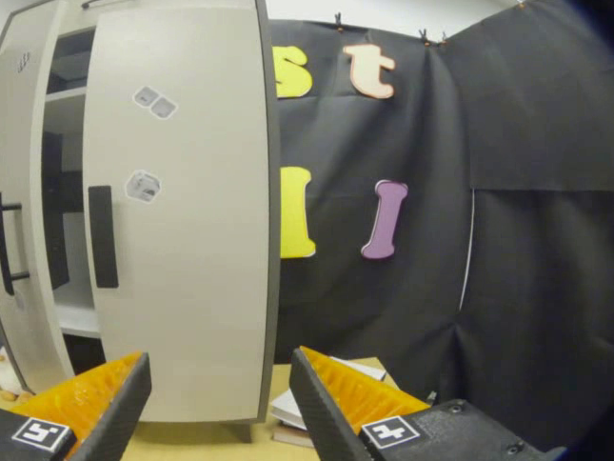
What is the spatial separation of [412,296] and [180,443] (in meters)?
0.914

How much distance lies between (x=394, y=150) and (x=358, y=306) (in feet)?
1.993

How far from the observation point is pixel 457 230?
3.386 ft

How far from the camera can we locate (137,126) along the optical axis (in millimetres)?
314

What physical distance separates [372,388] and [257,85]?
403mm

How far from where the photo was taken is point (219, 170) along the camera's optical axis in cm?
36.3

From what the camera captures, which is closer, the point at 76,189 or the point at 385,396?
the point at 385,396

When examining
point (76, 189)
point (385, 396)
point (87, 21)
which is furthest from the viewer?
point (76, 189)

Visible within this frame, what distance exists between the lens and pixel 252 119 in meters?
0.372

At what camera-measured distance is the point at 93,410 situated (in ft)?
0.224

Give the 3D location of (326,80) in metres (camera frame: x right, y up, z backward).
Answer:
(0.102, 0.566, -0.922)

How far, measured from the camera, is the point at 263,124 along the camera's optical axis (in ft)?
1.243

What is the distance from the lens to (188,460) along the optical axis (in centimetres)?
41.8

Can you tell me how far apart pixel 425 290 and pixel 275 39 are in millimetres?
1139

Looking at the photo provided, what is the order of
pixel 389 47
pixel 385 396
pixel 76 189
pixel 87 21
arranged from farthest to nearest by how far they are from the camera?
pixel 389 47 → pixel 76 189 → pixel 87 21 → pixel 385 396

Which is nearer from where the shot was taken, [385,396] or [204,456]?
[385,396]

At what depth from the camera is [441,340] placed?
1.100 metres

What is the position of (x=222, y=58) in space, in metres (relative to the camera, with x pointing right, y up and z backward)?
(-0.095, 0.269, -0.345)

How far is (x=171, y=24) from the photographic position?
31.1 cm

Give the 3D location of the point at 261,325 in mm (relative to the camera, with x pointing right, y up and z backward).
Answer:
(-59, -152, -411)

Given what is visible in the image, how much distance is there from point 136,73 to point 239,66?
0.459ft

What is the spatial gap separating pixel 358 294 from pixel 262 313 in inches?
27.17

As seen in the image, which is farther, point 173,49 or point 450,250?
point 450,250
